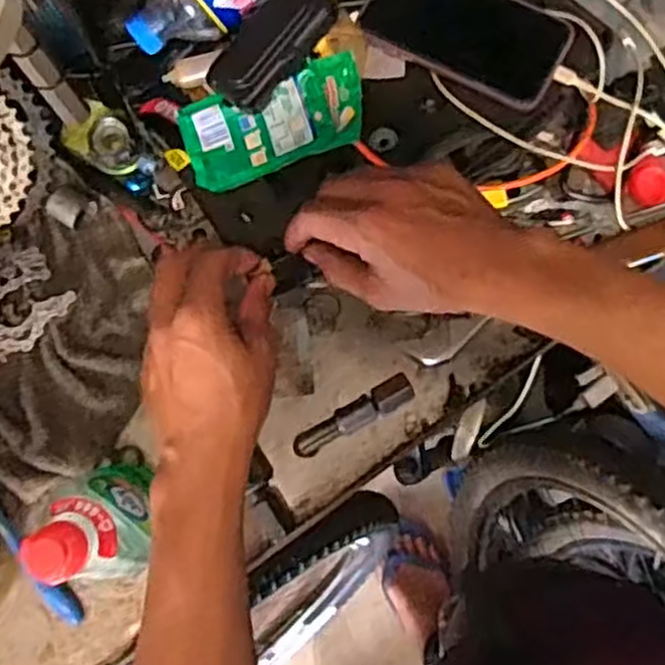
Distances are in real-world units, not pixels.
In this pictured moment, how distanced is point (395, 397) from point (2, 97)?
365 mm

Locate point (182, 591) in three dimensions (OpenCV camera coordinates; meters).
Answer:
(-0.077, 0.129, 0.432)

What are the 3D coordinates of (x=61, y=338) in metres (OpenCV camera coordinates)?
(-0.208, 0.000, 0.608)

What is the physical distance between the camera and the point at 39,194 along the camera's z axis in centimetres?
61.8

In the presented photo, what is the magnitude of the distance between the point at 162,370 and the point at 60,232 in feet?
0.736

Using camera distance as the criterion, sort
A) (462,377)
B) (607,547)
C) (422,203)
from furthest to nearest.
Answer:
1. (607,547)
2. (462,377)
3. (422,203)

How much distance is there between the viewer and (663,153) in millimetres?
611

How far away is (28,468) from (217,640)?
0.805 feet

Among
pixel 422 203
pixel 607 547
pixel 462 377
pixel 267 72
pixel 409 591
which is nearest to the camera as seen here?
pixel 422 203

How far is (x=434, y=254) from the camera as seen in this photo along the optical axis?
1.464 feet

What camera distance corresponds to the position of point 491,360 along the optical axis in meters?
0.594

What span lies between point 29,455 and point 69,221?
0.178 meters

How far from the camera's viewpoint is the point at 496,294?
44.7 centimetres

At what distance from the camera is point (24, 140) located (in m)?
0.580

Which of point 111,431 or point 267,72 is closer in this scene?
point 267,72

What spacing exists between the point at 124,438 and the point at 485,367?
277mm

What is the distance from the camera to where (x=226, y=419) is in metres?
0.453

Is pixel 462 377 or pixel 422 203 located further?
pixel 462 377

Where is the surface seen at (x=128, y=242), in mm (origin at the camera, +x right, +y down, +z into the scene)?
(-166, -76, 627)

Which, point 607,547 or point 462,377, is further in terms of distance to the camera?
point 607,547

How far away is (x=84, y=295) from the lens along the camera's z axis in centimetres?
61.7

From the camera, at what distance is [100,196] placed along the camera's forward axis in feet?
2.069

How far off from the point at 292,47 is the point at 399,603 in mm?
1044
